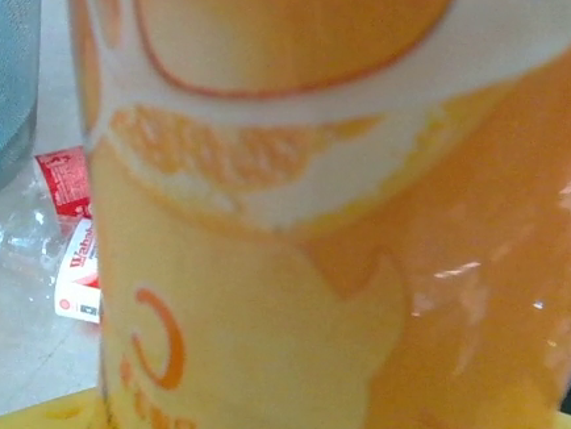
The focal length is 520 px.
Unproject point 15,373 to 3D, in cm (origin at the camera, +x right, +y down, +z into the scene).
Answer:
(-17.8, 10.4, 33.1)

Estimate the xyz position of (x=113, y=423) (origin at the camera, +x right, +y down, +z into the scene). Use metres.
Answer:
(-0.022, 0.027, 0.065)

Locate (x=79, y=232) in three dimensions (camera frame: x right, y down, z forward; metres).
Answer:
(-0.138, 0.012, 0.341)

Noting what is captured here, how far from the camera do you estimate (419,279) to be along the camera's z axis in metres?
0.055

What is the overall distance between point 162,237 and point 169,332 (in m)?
0.011

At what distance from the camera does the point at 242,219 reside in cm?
5.7

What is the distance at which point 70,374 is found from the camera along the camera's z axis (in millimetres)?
342

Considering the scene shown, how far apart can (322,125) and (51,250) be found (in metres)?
0.388

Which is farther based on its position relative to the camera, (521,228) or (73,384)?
(73,384)

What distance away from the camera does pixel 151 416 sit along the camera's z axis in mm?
61

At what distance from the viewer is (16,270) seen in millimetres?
374

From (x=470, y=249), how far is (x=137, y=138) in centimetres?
3.9

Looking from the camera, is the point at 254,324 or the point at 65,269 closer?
the point at 254,324

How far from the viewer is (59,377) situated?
1.112ft

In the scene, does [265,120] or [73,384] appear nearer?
[265,120]

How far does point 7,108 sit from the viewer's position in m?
0.365

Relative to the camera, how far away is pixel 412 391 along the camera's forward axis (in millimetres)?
56

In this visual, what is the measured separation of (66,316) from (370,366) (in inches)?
14.02

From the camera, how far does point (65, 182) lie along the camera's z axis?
372mm

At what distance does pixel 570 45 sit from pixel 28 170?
0.452 metres
